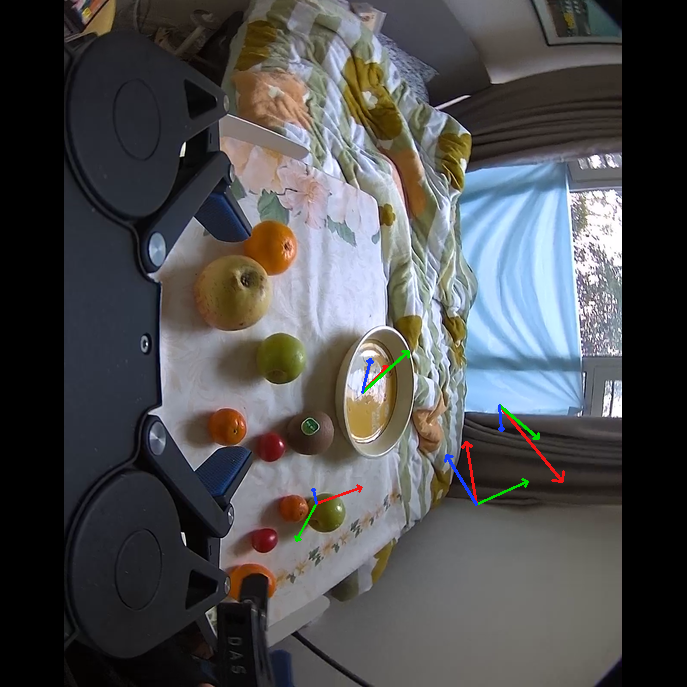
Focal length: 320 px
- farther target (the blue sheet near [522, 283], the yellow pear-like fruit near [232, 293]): blue sheet
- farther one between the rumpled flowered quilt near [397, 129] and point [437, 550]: point [437, 550]
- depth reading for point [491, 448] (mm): 1347
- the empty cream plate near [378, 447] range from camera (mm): 472
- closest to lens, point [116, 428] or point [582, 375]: point [116, 428]
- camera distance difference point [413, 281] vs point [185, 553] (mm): 843
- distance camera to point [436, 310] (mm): 1149
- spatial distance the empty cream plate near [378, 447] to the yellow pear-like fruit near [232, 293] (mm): 337
